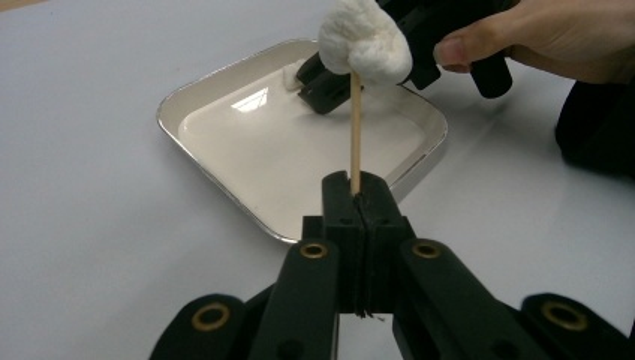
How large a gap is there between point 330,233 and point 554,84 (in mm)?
314

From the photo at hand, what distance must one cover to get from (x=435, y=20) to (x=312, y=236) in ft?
0.503

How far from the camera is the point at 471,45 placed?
17.5cm

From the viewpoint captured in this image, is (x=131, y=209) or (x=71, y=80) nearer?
(x=131, y=209)

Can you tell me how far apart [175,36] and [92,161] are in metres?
0.152

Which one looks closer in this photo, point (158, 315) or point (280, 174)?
point (158, 315)

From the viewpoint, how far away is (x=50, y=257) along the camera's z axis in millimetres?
160

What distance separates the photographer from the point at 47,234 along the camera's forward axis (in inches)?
6.58

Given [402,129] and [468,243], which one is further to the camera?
[402,129]

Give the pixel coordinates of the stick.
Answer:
[357,129]

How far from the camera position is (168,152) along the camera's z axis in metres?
0.208

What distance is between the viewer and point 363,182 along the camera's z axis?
0.101m

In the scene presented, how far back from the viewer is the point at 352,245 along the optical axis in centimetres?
8.0

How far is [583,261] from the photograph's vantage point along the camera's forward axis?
180mm

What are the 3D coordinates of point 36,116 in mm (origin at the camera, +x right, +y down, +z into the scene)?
(-191, -44, 219)

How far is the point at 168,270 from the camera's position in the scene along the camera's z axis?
161 mm

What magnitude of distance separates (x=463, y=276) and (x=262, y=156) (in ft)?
0.536

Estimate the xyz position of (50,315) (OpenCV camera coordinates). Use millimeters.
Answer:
(-119, 60, 144)
